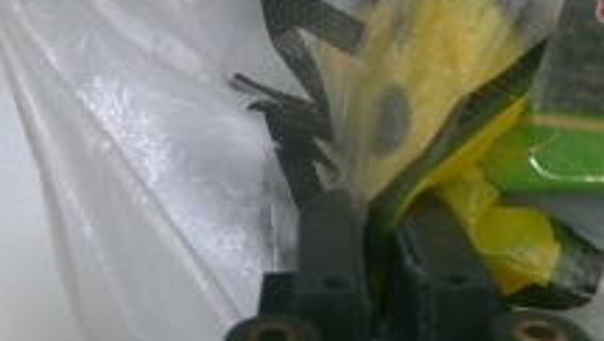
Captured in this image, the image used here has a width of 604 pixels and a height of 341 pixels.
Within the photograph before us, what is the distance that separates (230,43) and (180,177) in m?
0.040

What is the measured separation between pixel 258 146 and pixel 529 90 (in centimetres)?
5.3

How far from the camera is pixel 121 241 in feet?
0.373

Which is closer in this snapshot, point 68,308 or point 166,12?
point 68,308

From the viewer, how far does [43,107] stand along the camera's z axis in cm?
14.6

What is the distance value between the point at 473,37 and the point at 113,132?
78 millimetres

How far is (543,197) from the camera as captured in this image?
0.304 feet

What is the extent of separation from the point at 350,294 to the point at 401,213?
2.1 cm

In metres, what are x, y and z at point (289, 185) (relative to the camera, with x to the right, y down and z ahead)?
(-0.002, 0.003, 0.113)

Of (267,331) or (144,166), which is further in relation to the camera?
(144,166)

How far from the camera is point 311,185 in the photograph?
110mm

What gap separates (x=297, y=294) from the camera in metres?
0.073

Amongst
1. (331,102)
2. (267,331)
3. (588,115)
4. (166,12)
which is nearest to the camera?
(267,331)

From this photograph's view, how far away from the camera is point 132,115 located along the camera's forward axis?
0.135 m

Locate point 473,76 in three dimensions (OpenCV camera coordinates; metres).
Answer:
(0.025, -0.014, 0.088)

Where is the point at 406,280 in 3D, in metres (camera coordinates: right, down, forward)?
(0.014, 0.014, 0.078)

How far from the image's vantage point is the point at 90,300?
12.4 cm

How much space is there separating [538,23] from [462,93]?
1.6 centimetres

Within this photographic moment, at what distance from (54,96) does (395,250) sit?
0.317ft

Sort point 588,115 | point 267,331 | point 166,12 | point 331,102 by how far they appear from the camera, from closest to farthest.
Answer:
point 267,331 → point 588,115 → point 331,102 → point 166,12

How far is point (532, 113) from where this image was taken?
89 mm

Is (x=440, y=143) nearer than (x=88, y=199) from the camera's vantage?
Yes

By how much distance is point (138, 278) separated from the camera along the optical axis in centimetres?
10.9
